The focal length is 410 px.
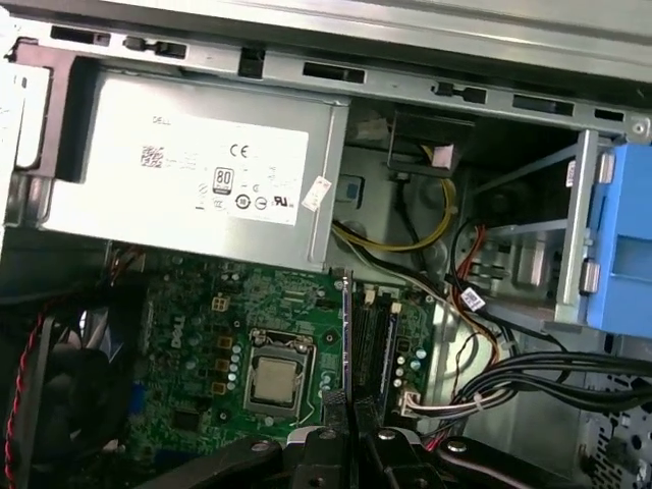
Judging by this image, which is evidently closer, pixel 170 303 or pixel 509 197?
pixel 509 197

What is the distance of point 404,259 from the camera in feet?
1.088

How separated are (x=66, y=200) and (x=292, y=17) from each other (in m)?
0.129

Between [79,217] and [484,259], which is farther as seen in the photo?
[484,259]

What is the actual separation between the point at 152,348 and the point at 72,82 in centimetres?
21.5

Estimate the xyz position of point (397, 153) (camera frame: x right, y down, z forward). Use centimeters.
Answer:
(3.8, -5.0, 21.0)

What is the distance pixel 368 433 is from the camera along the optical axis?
11.5 centimetres

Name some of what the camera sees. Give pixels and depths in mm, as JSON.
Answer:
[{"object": "processor socket", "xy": [276, 380], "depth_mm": 317}]

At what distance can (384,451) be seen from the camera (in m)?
0.101

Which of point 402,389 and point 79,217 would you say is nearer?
point 79,217

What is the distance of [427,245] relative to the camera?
0.296 meters

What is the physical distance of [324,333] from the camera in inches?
12.71

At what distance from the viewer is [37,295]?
0.666 ft

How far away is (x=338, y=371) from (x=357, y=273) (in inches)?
3.14

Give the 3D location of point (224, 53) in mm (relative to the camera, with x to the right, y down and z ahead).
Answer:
(-43, -85, 174)

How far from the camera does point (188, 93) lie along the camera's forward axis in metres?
0.183

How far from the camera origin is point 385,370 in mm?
309
